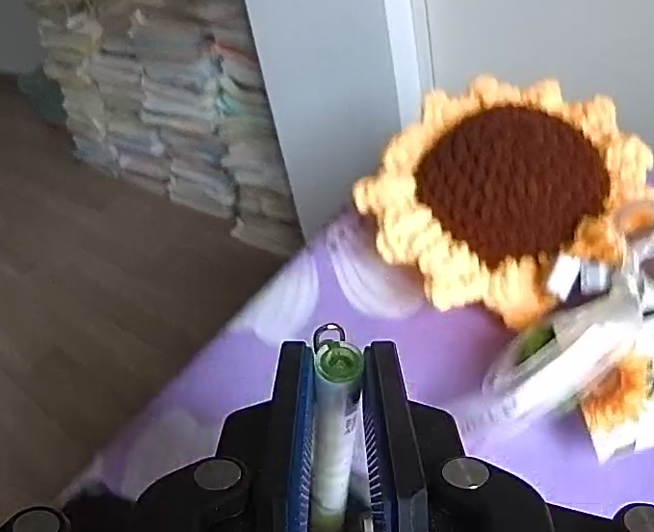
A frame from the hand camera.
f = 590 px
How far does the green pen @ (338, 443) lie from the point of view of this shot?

about 4.9 in

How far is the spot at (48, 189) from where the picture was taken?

about 61.8 in

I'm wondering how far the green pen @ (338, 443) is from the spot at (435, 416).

about 1.3 in

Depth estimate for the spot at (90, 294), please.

about 47.9 in

